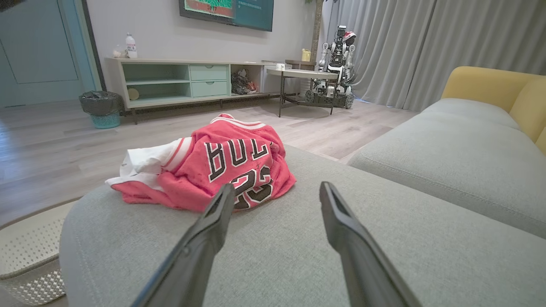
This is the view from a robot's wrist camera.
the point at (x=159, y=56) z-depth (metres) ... 1.9
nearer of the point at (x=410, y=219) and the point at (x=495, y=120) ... point at (x=410, y=219)
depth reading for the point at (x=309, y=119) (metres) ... 2.1
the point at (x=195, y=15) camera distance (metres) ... 2.0
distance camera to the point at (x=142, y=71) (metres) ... 1.9
